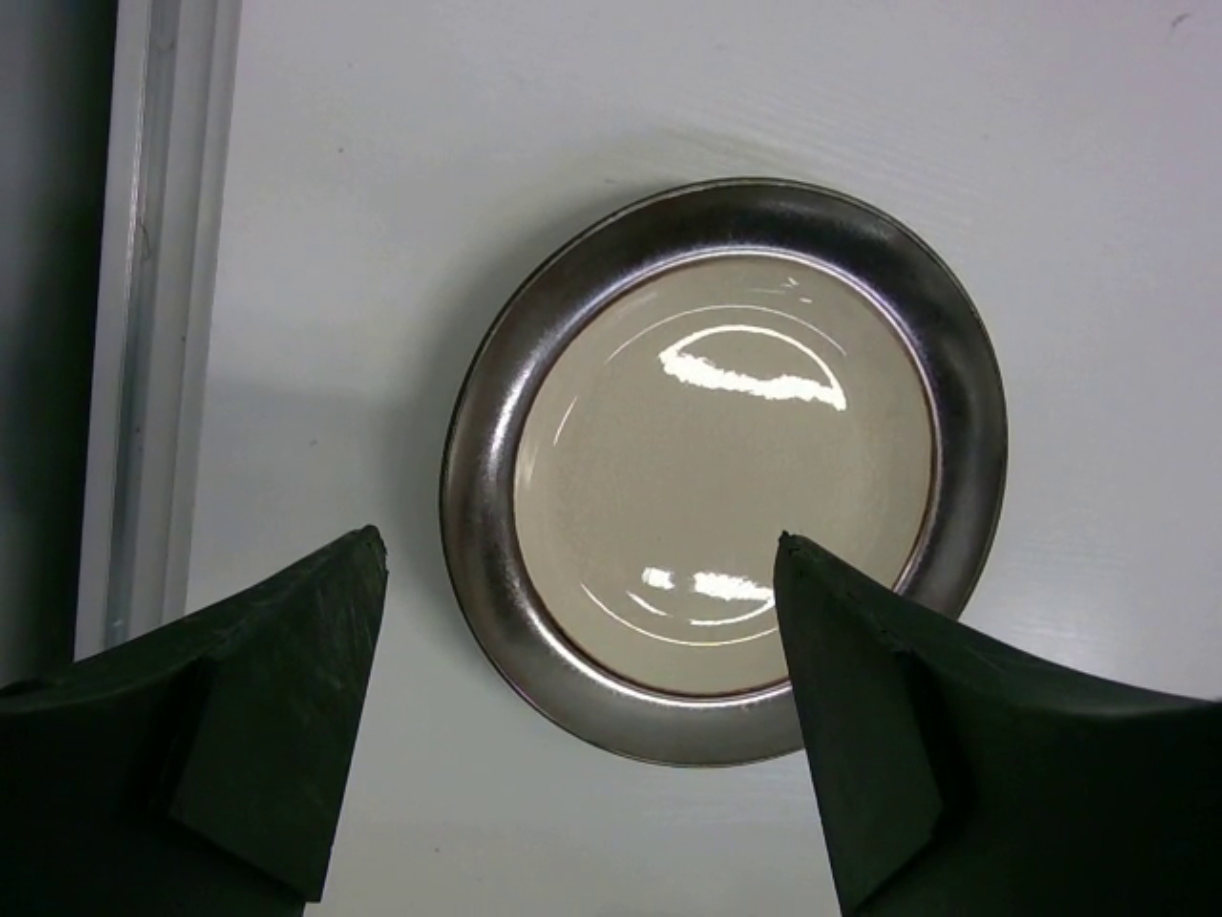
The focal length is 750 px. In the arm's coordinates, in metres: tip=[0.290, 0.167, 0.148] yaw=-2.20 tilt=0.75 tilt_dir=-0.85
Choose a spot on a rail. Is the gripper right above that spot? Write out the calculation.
Rail: pixel (153, 304)
Spot straight below the gripper: (530, 463)
Error right in the image ≈ -0.137 m
Error up in the image ≈ 0.060 m
Image right, in the arm's axes = (cos(yaw), sin(yaw)) = (cos(-2.20), sin(-2.20)) = (-0.589, -0.808)
Image up, in the arm's axes = (-sin(yaw), cos(yaw)) = (0.808, -0.589)
Move = error right × image right + error up × image up = -0.137 × (-0.589, -0.808) + 0.060 × (0.808, -0.589) = (0.129, 0.075) m
Goal = tip + move = (0.290, 0.167) + (0.129, 0.075) = (0.419, 0.242) m
Distance to move = √(0.129² + 0.075²) = 0.149 m
Lined up (within 0.02 m)? 0.149 ≥ 0.02, so no
